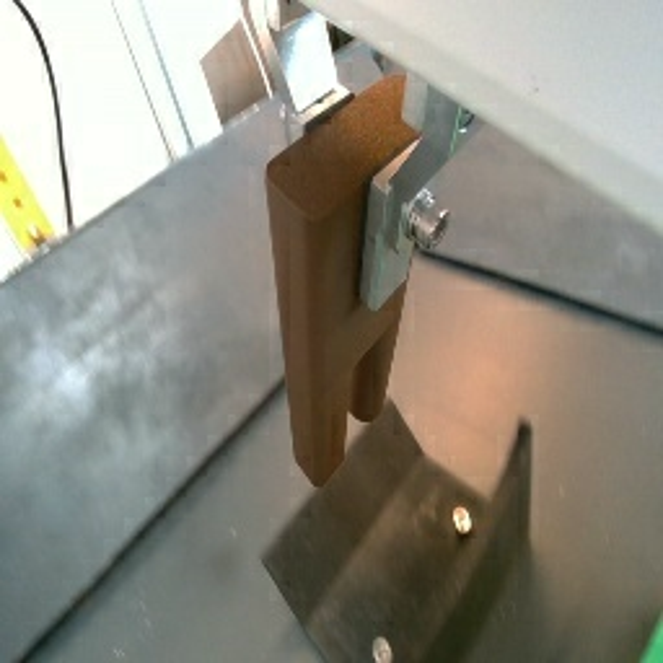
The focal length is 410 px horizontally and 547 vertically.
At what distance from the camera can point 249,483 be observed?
333mm

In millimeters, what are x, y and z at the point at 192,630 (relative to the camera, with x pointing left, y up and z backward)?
(87, -149, -268)

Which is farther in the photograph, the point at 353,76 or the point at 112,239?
the point at 353,76

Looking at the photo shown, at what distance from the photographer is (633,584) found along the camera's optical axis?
8.40 inches

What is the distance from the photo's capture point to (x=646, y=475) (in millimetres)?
245

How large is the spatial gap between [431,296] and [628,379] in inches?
6.83

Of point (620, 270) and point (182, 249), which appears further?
point (182, 249)

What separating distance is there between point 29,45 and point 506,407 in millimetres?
507

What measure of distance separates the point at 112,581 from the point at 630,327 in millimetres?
431

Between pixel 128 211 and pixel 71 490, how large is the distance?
0.20m

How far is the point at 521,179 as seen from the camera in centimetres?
38.4

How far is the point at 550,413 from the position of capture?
0.29m

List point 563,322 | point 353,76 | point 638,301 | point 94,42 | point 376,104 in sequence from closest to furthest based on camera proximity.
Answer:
point 376,104, point 638,301, point 563,322, point 94,42, point 353,76

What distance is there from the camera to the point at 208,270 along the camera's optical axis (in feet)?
1.30

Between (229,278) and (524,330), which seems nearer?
(524,330)

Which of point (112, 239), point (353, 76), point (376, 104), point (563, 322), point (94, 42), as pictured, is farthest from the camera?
point (353, 76)

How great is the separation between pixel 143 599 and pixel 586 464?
0.32m

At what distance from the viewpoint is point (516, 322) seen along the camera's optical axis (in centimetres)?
35.5

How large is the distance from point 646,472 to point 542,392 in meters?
0.07

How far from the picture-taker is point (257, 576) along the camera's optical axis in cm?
28.0

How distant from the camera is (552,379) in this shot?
307 mm

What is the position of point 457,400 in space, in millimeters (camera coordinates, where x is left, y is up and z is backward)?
(-106, -39, -322)

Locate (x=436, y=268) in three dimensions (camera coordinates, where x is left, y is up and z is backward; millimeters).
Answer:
(-122, 54, -438)
